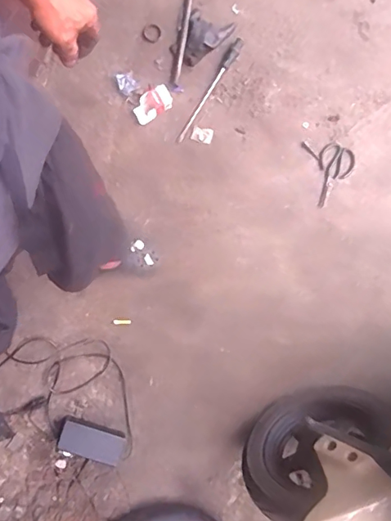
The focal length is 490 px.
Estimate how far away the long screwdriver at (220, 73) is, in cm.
138.1
